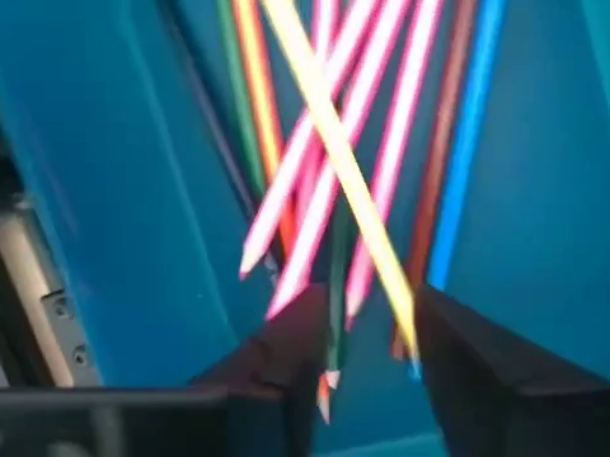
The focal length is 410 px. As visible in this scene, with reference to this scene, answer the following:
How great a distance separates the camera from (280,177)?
6.08 inches

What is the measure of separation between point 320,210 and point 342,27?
67mm

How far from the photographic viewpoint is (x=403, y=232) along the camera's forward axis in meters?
0.160

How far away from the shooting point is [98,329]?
13.1 centimetres

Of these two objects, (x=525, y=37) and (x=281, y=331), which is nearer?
(x=281, y=331)

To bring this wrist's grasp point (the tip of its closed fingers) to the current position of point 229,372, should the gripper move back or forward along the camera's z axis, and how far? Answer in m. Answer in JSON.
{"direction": "back", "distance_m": 0.047}

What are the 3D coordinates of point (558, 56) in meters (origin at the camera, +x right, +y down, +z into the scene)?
(0.091, -0.062, 0.142)

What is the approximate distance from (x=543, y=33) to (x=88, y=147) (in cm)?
16.3

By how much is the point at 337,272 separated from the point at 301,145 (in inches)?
2.03

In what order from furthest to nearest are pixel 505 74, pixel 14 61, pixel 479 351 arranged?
pixel 505 74
pixel 14 61
pixel 479 351

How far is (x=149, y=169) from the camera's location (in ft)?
0.539

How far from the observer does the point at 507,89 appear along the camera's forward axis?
146mm

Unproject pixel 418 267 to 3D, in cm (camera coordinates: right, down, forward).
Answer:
(4.5, 1.5, 16.1)

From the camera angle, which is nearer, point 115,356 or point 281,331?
point 281,331

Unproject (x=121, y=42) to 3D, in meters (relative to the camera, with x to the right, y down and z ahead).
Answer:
(-0.072, -0.073, 0.167)

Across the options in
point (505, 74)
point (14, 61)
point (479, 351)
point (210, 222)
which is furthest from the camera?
point (210, 222)

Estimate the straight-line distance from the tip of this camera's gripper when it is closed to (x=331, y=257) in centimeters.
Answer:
5.8

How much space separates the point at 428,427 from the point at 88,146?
169 mm

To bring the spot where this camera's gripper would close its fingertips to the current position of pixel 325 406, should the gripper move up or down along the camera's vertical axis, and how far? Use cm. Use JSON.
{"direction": "down", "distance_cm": 5.7}

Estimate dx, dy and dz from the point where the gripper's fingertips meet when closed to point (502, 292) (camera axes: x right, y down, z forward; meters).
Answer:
(0.060, 0.005, 0.048)

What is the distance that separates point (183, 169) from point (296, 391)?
0.433 feet

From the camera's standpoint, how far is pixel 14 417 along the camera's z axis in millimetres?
37

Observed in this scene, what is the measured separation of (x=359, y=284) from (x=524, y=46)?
0.107 metres

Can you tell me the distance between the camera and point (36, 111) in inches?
5.03

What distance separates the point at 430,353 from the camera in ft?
0.289

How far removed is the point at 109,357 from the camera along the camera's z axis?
13.3 centimetres

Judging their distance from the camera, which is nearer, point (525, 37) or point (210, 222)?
point (525, 37)
